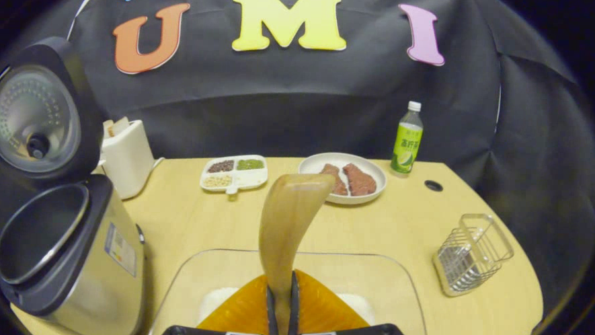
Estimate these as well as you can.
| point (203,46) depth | 53.3 centimeters. |
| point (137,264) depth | 18.4 centimeters. |
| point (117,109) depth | 55.8 centimeters. |
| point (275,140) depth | 71.1 centimeters. |
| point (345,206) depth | 42.0 centimeters. |
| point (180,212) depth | 38.3 centimeters. |
